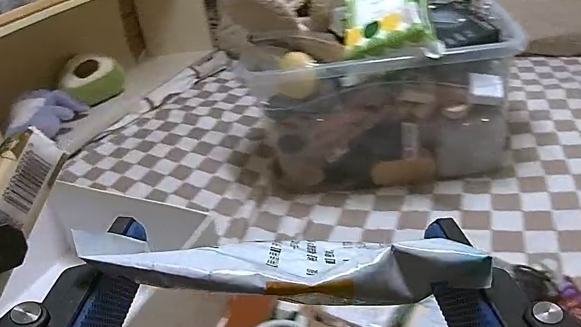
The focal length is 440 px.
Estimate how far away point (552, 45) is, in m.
0.847
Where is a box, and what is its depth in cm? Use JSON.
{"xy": [387, 121], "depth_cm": 55.9}
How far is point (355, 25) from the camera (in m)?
0.535
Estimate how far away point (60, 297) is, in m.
0.076
